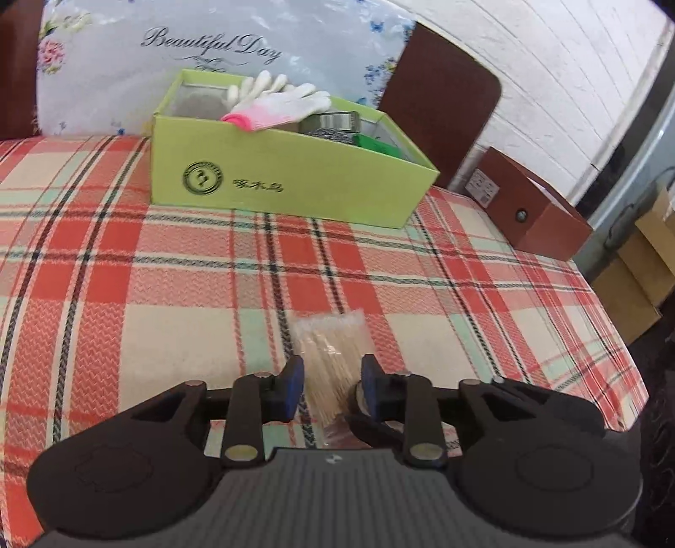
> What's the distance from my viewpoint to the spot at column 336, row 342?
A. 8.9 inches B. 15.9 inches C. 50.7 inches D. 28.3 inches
A
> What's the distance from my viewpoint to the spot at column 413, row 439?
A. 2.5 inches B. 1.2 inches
A
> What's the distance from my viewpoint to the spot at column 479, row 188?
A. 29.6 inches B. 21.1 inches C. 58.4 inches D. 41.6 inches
B
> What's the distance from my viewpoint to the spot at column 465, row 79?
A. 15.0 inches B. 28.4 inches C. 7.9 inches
A
